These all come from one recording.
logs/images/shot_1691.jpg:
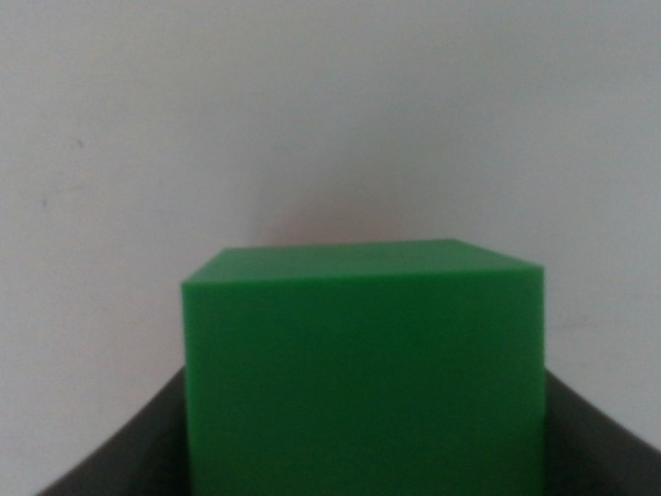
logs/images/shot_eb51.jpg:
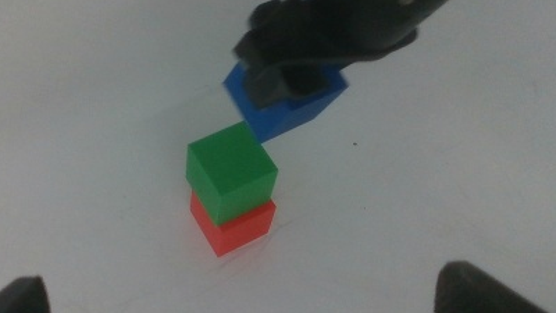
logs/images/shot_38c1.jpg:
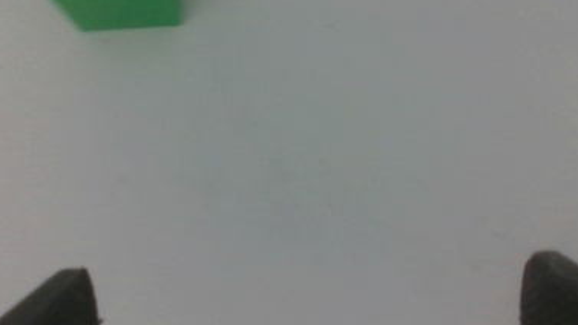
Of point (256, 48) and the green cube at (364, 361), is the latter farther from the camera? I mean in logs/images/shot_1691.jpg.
No.

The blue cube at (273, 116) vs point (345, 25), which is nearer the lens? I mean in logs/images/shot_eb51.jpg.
Point (345, 25) is in front.

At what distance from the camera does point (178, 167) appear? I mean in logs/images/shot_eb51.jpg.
Looks like 57 cm.

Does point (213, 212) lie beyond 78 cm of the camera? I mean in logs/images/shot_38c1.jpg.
No.

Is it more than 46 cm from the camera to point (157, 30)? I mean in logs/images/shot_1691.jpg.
No.

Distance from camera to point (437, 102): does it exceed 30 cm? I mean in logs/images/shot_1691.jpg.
No.

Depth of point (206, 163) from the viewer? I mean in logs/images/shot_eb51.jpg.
Somewhere near 44 cm.

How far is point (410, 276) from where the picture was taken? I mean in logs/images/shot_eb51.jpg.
Estimated at 54 cm.

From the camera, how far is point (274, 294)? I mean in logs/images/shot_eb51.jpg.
51 cm, roughly.

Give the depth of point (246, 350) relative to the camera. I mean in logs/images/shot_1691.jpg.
Close to 10 cm.

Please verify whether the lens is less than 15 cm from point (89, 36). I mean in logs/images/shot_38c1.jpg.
No.

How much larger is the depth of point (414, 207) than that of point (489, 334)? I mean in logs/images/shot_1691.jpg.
Point (414, 207) is 9 cm farther back.

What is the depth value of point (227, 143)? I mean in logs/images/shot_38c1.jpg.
I'd say 34 cm.

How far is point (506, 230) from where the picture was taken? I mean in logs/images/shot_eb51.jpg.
Point (506, 230) sits about 57 cm away.

